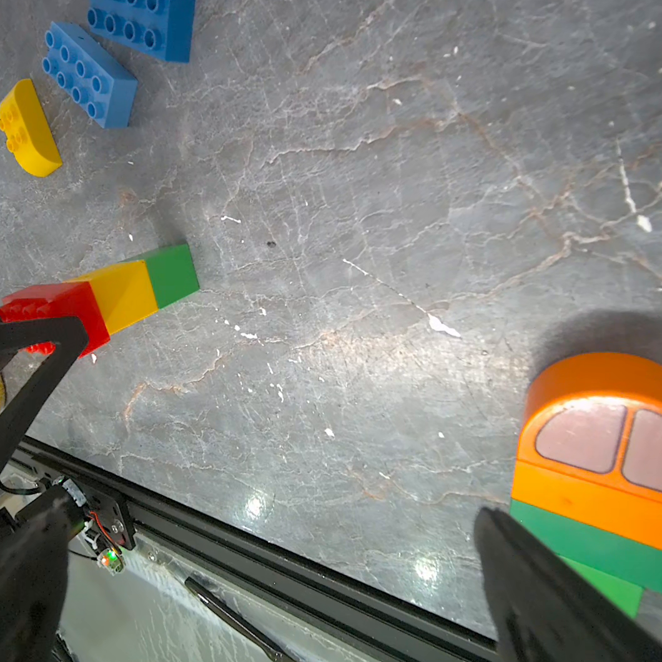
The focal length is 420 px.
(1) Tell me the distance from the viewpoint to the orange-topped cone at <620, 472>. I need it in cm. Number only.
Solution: 15.5
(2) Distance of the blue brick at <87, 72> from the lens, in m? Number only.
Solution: 0.261
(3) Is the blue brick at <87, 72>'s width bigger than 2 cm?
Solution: Yep
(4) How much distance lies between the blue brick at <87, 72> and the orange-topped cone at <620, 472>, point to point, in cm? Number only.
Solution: 32.7
